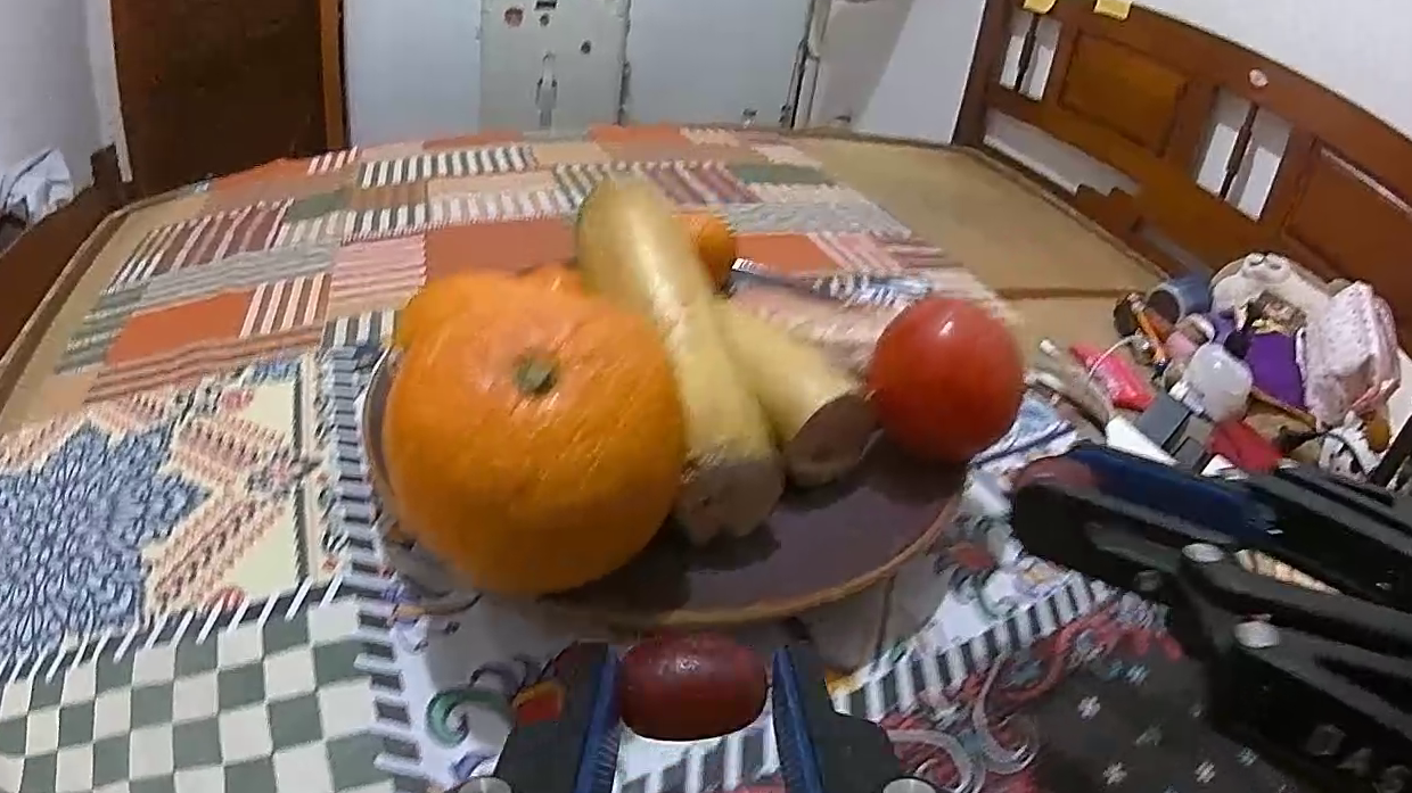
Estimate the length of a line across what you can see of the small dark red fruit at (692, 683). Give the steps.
True span ≈ 1.9 cm
Edges: (690, 634), (696, 740)
Span in pixels = √((696 − 690)² + (740 − 634)²) = 106 px
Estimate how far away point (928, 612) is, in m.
0.20
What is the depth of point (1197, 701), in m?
0.17
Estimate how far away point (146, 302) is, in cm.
63.3
